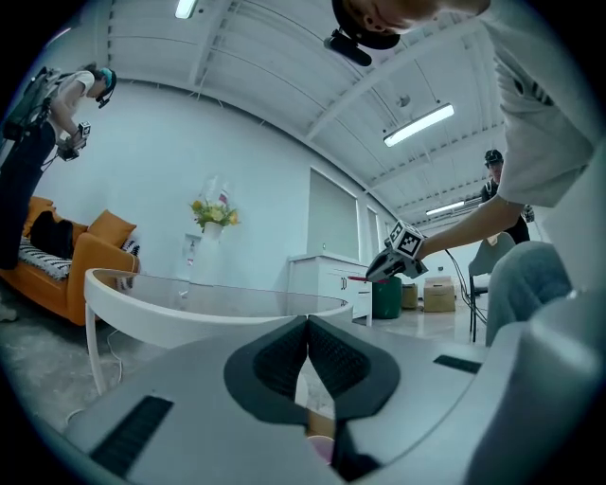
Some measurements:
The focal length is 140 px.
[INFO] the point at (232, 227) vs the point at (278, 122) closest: the point at (232, 227)
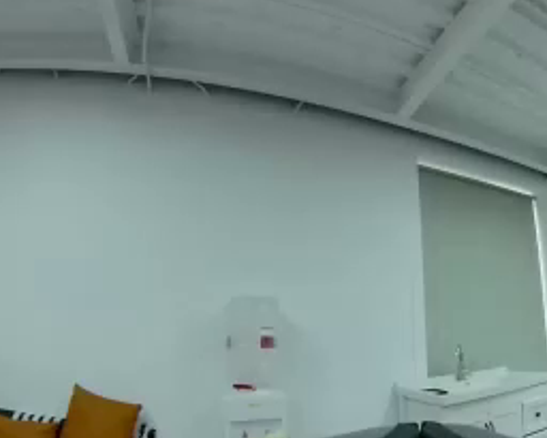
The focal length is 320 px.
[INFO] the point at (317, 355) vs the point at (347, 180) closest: the point at (317, 355)
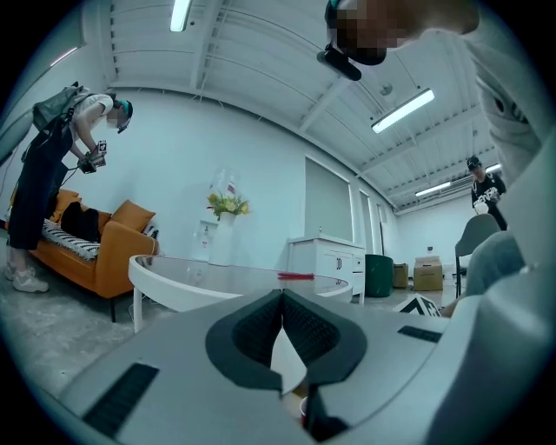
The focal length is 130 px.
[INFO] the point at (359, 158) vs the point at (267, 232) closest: the point at (267, 232)
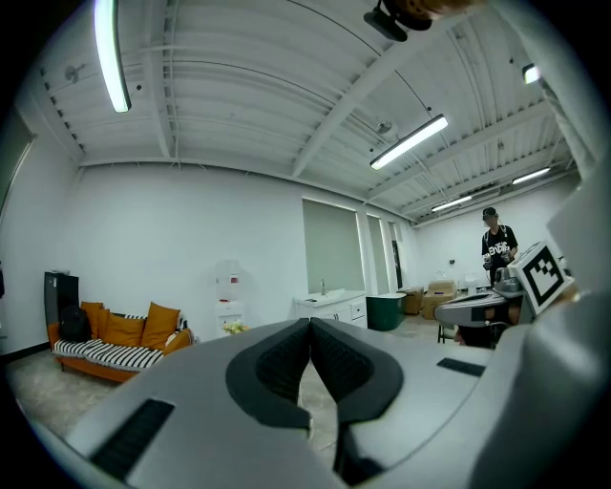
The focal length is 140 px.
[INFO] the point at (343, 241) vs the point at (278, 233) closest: the point at (278, 233)
